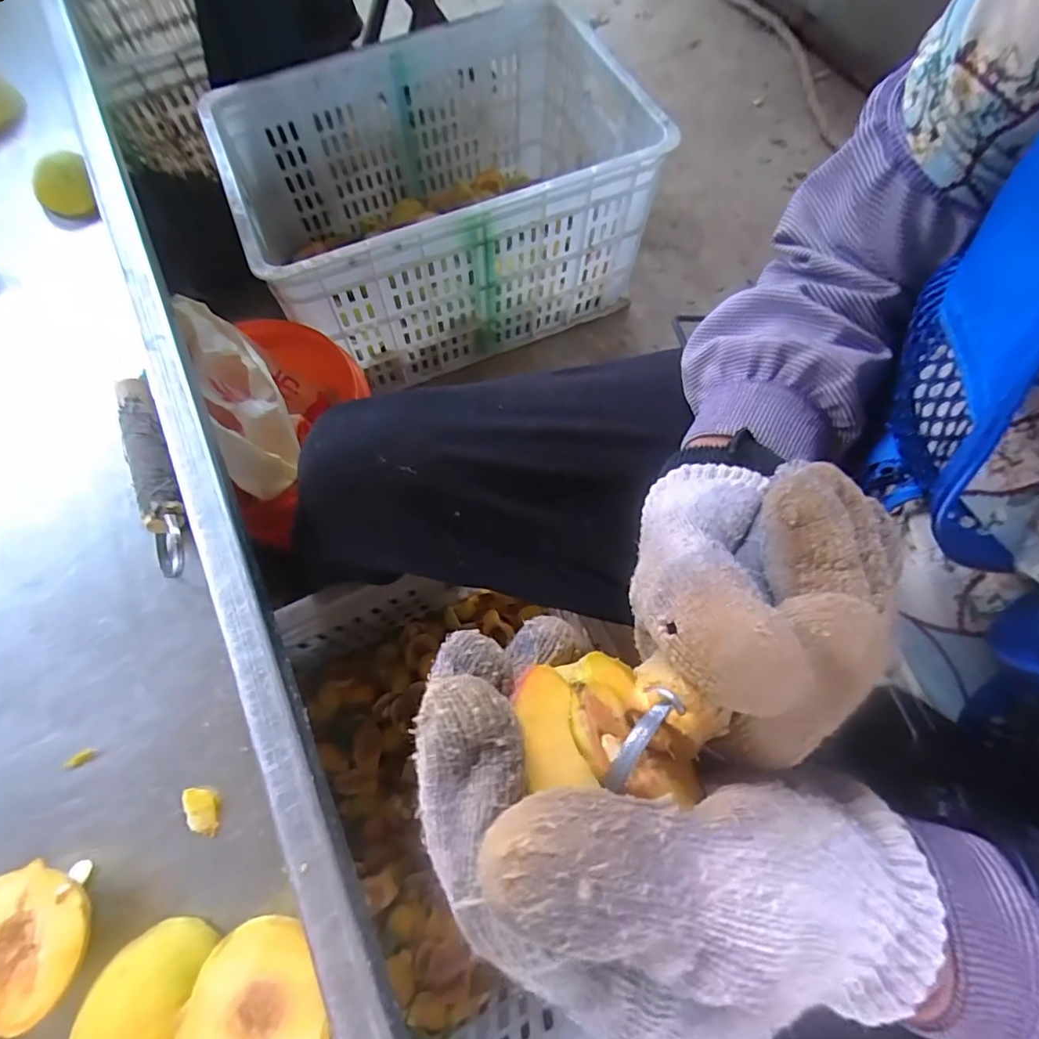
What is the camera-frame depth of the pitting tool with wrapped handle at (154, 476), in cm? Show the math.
Opposite edges: (129, 378), (178, 578)
Physical size parallel to the image plane ~ 13.1 cm
Size in pixels = sqrt((178 - 129)**2 + (578 - 378)**2) = 206 px
Focal length ~ 540 px
Distance = focal length * physical size / size in pixels = 540 * 13.1 / 206 = 34.3 cm
